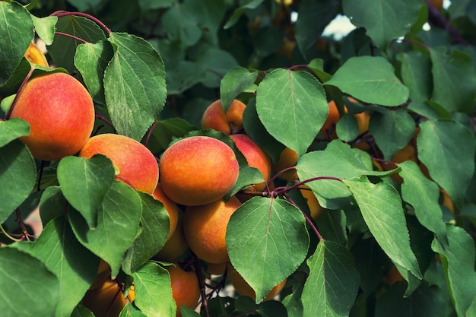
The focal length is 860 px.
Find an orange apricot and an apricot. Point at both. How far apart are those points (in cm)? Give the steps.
Orange apricot: pixel (198, 170), depth ≈ 51.9 cm
Apricot: pixel (55, 115), depth ≈ 47.5 cm
Offset across the image ≈ 8.3 cm
Depth offset = 51.9 - 47.5 = 4.4 cm
Total distance = sqrt(offset across the image^2 + depth offset^2) = sqrt(8.3^2 + 4.4^2) = 9.4 cm
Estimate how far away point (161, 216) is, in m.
0.496
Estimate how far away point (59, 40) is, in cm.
56.4
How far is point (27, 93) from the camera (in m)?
0.483
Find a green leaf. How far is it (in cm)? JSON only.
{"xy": [134, 85], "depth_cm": 53.1}
